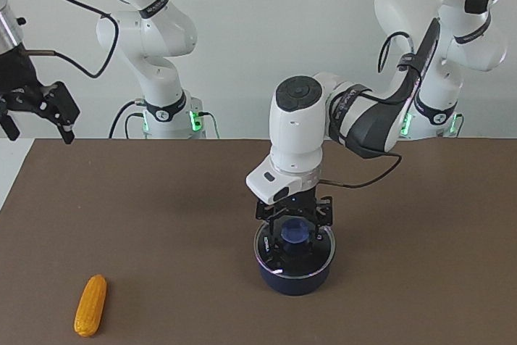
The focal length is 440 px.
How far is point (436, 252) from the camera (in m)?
1.03
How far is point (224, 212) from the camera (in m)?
1.10
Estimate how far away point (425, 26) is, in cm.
70.8
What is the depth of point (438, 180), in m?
1.16
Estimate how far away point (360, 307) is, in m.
0.95
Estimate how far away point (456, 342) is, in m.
0.90
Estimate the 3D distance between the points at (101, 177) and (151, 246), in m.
0.27
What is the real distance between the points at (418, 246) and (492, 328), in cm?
23.6
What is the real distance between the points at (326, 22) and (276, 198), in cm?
114.9
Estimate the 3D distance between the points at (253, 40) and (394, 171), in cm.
86.2
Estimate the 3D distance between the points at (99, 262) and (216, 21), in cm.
104.0
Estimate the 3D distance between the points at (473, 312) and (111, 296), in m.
0.77
